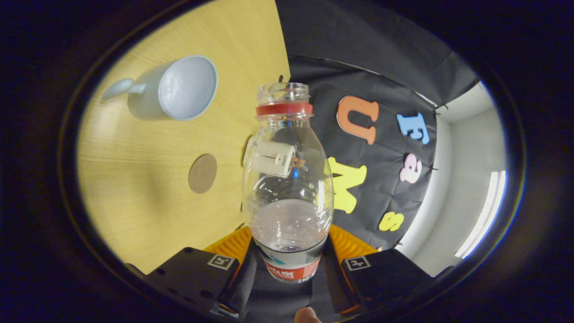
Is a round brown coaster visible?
Yes

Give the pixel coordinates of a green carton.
Not visible

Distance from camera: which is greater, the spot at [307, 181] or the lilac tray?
Not in frame

